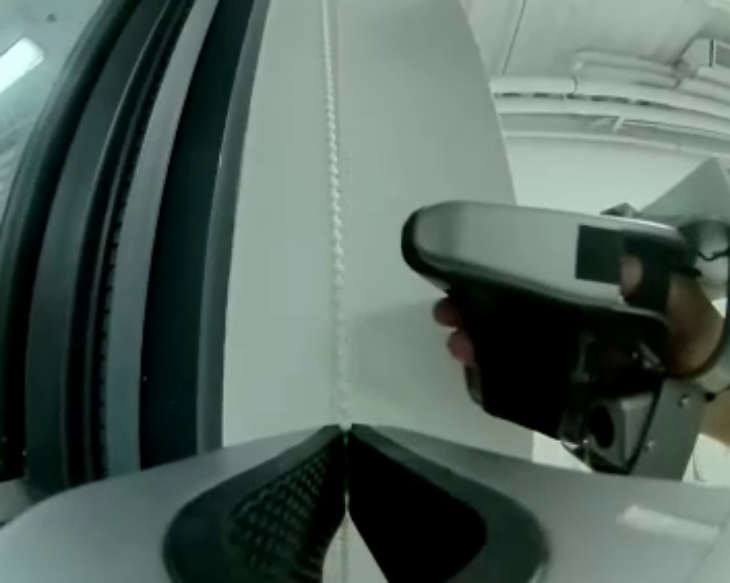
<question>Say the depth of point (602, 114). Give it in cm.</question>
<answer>155.7cm</answer>
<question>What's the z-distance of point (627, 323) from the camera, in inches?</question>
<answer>3.9in</answer>
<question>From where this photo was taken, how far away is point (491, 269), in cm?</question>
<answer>10.3cm</answer>
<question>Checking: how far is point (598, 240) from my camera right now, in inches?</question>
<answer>3.8in</answer>
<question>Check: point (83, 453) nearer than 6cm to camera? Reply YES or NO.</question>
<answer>NO</answer>
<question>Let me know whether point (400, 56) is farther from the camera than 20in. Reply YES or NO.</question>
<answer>NO</answer>
